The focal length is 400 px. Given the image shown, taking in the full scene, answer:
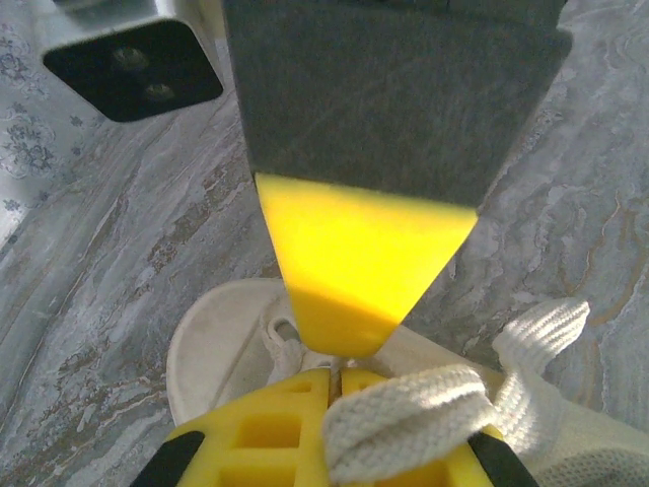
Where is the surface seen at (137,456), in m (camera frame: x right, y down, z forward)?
(-0.102, 0.112, 0.209)

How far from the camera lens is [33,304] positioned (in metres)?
0.31

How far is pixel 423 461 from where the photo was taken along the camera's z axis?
2.24 inches

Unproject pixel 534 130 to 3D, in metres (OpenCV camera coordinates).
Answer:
(0.119, -0.066, 0.228)

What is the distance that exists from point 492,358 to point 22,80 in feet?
1.61

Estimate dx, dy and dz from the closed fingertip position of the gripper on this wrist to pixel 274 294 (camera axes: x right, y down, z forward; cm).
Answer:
(-2.5, -1.3, 7.8)

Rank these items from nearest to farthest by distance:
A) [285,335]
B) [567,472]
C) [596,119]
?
[567,472] < [285,335] < [596,119]

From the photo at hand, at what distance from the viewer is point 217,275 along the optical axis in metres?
0.26

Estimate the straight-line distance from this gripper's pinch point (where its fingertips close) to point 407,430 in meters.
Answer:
0.03

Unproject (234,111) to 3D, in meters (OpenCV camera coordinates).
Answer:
(-0.085, -0.120, 0.358)

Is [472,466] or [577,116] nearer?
[472,466]

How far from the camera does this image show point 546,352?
0.15m

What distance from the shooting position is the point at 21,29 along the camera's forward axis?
1.291ft

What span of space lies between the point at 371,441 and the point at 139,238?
0.29 m

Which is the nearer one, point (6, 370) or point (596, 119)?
point (596, 119)

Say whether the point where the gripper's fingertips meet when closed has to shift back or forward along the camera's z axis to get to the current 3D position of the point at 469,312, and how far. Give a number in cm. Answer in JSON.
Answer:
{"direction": "forward", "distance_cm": 9.4}

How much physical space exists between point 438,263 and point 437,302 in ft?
0.45

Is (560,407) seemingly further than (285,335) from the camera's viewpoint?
No

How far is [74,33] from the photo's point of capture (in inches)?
3.39

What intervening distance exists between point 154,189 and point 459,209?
32.8 cm

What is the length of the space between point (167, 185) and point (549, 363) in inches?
11.82

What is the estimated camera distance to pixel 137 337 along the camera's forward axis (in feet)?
0.83

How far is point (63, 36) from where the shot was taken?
86 mm

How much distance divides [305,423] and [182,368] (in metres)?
0.12

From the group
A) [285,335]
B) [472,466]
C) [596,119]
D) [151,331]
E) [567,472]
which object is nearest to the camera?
[472,466]

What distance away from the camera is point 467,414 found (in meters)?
0.06

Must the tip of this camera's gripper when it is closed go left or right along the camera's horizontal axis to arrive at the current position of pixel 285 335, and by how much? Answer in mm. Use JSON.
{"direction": "left", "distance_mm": 18}
